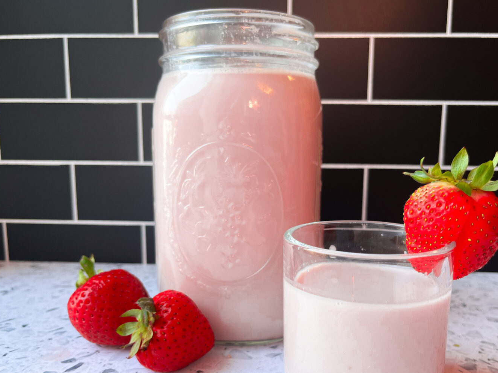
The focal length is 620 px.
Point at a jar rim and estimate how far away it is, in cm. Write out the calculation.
Pixel: (233, 17)
Edges: (164, 20), (308, 20)
Size in pixels = 308 - 164 = 144 px
Physical size ~ 7.6 cm
Depth = focal length * physical size / size in pixels = 620 * 7.6 / 144 = 32.7 cm
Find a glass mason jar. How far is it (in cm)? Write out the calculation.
Pixel: (234, 161)
Edges: (227, 342), (239, 9)
Size in pixels = sqrt((239 - 227)**2 + (342 - 9)**2) = 333 px
Physical size ~ 17.7 cm
Depth = focal length * physical size / size in pixels = 620 * 17.7 / 333 = 33.0 cm
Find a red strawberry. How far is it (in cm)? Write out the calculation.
Pixel: (456, 215)
Edges: (427, 272), (496, 152)
Size in pixels = sqrt((496 - 427)**2 + (272 - 152)**2) = 138 px
Physical size ~ 6.1 cm
Depth = focal length * physical size / size in pixels = 620 * 6.1 / 138 = 27.4 cm
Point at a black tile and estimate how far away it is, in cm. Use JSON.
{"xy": [450, 68], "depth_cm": 44.6}
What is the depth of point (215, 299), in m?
0.337
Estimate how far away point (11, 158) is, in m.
0.479
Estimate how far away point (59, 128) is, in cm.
47.1
